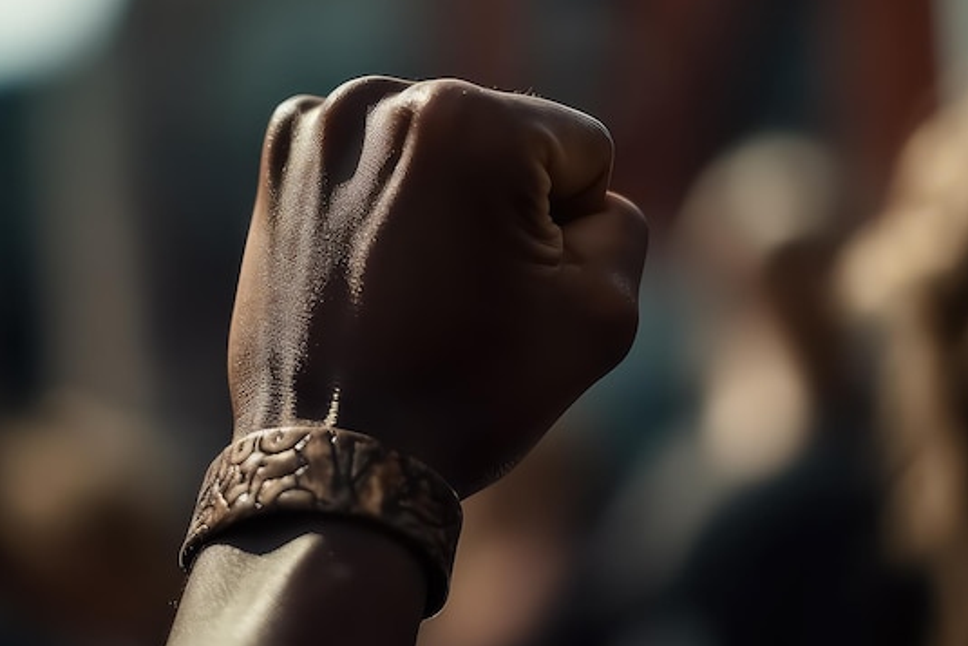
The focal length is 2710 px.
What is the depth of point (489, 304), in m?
0.73
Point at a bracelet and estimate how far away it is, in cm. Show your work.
Position in the image: (332, 493)
Edge pixels: (208, 471), (458, 518)
Apparent size = sqrt((458 - 208)^2 + (518 - 471)^2) = 254 px
Actual size: about 6.6 cm
Depth = focal length * actual size / apparent size = 2710 * 6.6 / 254 = 70.4 cm
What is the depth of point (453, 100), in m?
0.73
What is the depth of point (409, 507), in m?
0.70
